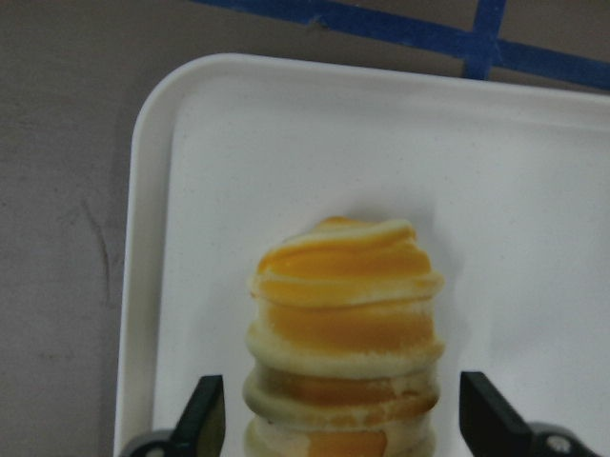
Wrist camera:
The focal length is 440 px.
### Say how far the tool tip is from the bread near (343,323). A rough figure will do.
0.04m

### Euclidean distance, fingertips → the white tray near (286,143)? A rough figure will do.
0.09m

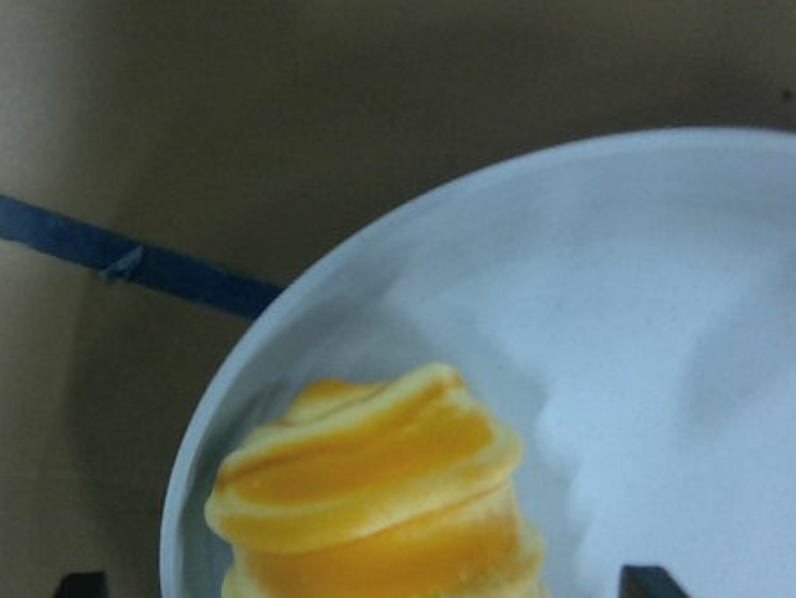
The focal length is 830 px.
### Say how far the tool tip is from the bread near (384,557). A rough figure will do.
0.01m

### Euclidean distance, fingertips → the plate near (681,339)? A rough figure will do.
0.09m

